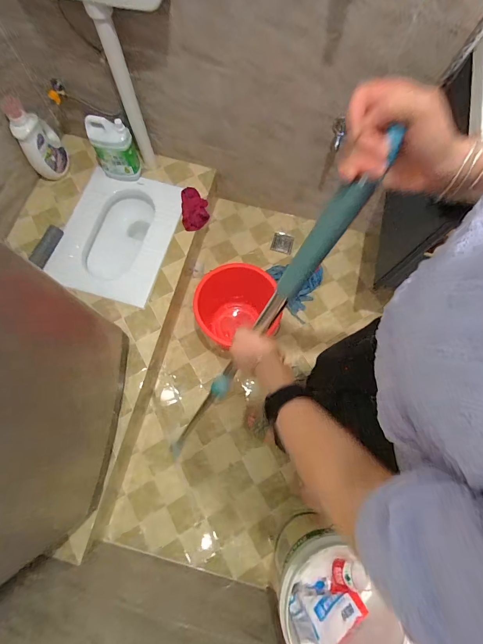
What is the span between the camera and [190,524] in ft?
3.427

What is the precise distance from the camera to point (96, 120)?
3.366ft

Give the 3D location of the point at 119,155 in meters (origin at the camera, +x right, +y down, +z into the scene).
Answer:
(-0.448, -0.612, 1.107)

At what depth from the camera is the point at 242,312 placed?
1.287m

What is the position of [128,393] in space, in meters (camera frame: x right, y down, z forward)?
(-0.379, 0.240, 1.012)

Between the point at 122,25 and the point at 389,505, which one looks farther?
the point at 122,25

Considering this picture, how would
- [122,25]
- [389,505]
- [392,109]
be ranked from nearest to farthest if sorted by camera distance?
[389,505]
[392,109]
[122,25]

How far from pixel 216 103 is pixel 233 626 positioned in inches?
61.22

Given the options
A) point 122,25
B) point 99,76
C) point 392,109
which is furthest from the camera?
point 99,76

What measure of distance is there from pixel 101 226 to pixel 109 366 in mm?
613

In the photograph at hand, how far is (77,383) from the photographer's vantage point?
39.70 inches

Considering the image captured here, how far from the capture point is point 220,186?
4.401ft

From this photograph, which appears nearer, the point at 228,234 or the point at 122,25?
the point at 122,25

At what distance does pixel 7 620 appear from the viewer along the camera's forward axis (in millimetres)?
655

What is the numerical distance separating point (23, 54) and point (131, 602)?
1.712 meters

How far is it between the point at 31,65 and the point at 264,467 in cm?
164.8

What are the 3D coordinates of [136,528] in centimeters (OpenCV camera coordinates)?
(-36.2, 70.9, 103.8)

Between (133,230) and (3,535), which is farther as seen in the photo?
(133,230)

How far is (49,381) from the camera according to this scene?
0.967 metres

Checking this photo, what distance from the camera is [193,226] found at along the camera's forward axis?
1.189 metres

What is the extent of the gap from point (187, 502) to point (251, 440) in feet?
1.011

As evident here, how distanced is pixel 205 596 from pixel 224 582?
0.316 feet

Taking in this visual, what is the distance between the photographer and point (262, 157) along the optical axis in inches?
42.15
